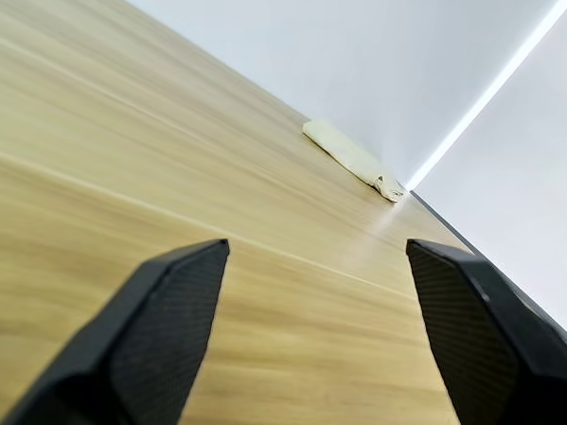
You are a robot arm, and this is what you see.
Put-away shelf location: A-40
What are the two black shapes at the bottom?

The gripper's fingers

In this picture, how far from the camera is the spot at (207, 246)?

8.5 cm

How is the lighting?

Bright, slightly washed out

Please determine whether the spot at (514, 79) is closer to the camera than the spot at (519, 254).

nope

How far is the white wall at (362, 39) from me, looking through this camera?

63.9 cm

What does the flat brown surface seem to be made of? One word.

Wood

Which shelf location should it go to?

It should go to shelf location A-40.

